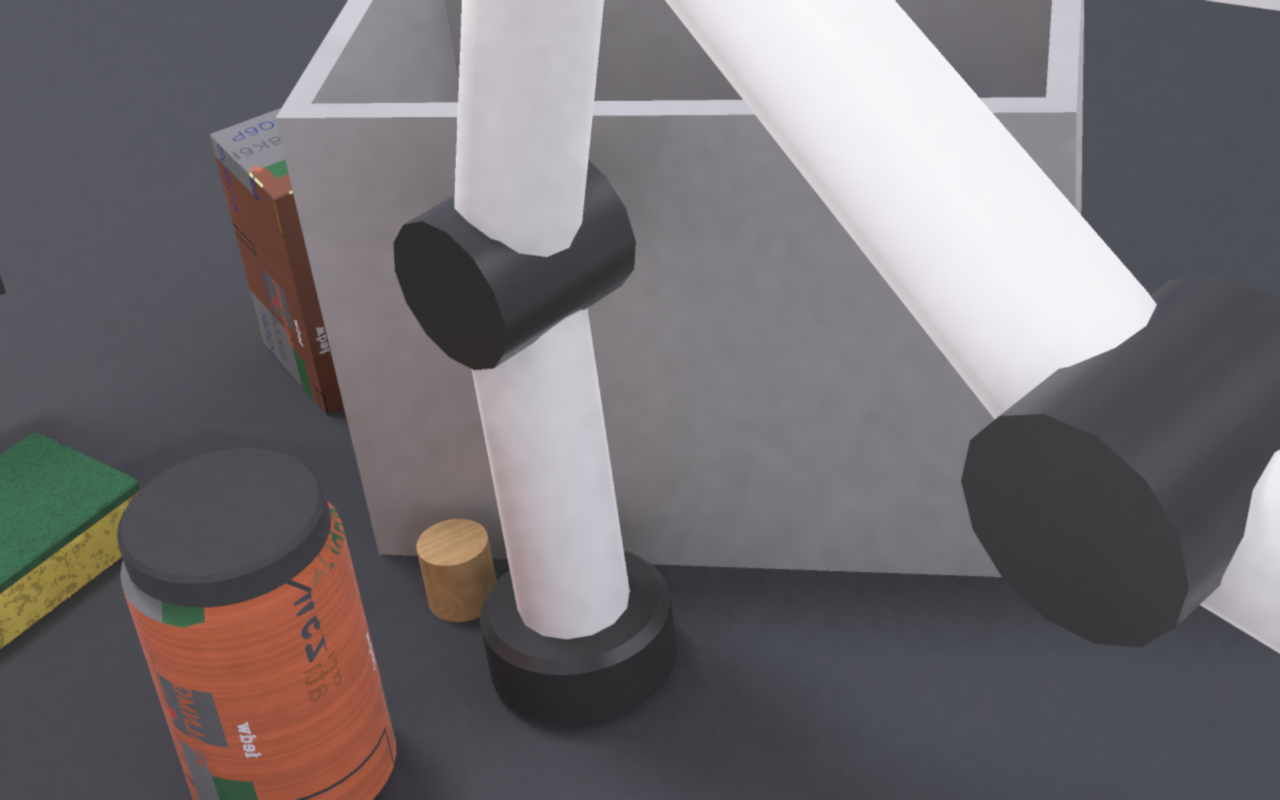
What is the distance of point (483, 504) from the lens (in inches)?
36.56

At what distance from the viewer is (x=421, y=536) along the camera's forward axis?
3.001 ft

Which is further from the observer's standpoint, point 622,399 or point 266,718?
point 622,399

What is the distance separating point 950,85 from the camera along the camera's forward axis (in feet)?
1.687

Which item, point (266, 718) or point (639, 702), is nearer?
point (266, 718)

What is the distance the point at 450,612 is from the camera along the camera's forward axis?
0.914m

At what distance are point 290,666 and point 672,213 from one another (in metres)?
0.221

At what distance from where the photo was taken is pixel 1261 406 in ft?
1.505

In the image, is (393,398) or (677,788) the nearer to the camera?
(677,788)

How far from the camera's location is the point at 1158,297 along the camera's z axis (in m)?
0.487

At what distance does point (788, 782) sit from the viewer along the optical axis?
0.822 metres

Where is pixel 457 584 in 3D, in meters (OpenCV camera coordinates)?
(-0.076, 0.077, 0.904)

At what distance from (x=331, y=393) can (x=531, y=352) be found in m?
0.295

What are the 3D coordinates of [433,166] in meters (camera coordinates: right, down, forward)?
(-0.079, -0.089, 0.828)

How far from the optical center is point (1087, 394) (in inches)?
17.87

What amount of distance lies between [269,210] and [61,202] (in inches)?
11.94

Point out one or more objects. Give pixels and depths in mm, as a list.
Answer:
- cylinder (456, 568): 899 mm

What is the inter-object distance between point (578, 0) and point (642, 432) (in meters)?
0.263
